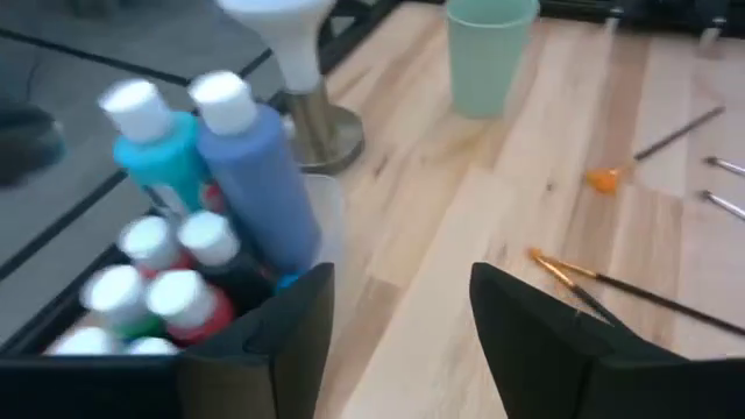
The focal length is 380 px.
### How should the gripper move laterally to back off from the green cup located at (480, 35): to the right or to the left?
left

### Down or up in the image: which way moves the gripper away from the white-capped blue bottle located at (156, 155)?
down

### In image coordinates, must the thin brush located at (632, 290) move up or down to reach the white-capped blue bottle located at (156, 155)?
up

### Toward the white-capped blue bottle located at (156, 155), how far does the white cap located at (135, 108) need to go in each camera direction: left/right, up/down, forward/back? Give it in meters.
0.003 right / 0.022 down / 0.014 forward

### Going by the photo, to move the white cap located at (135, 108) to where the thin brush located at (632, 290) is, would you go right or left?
right

